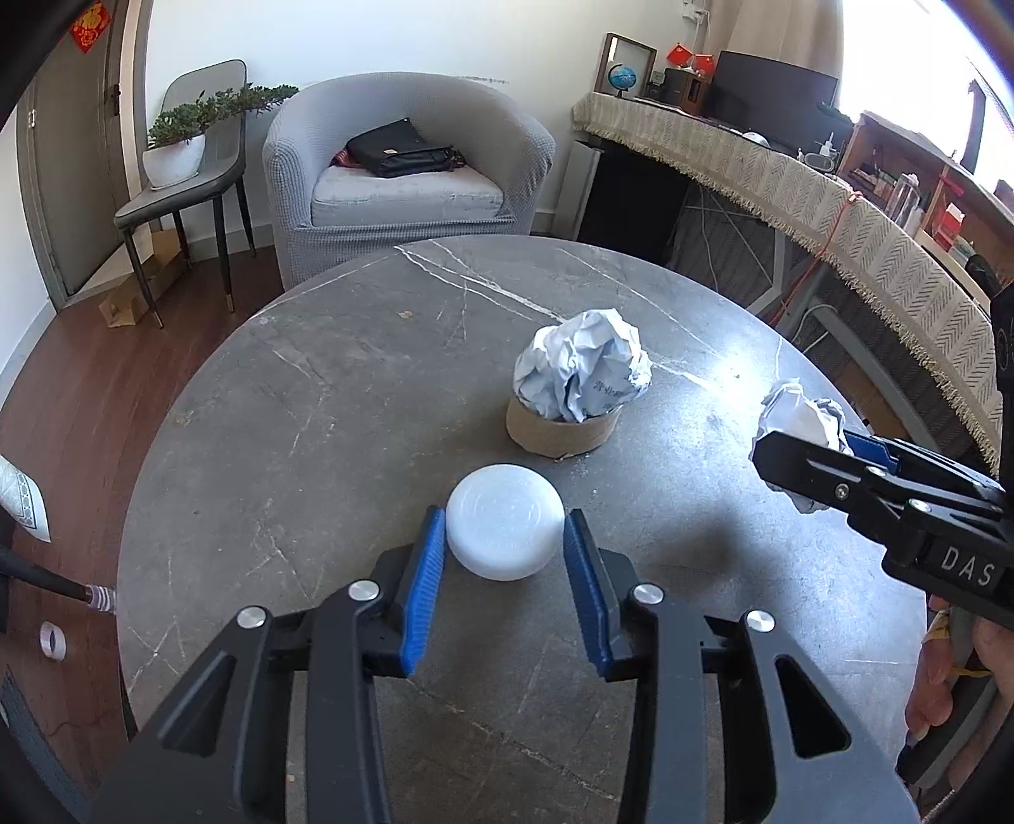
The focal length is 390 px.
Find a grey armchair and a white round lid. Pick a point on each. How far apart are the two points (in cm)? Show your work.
Grey armchair: at (333, 215), depth ~ 74.9 cm
White round lid: at (505, 513), depth ~ 12.2 cm
Difference across the image ~ 63.8 cm
Depth difference = 74.9 - 12.2 = 62.7 cm
Distance = sqrt(difference across the image**2 + depth difference**2) = sqrt(63.8**2 + 62.7**2) = 89.5 cm
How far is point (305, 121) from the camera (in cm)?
64.6
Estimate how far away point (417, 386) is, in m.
0.175
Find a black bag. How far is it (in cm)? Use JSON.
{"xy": [392, 149], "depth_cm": 87.2}
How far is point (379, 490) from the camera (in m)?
0.139
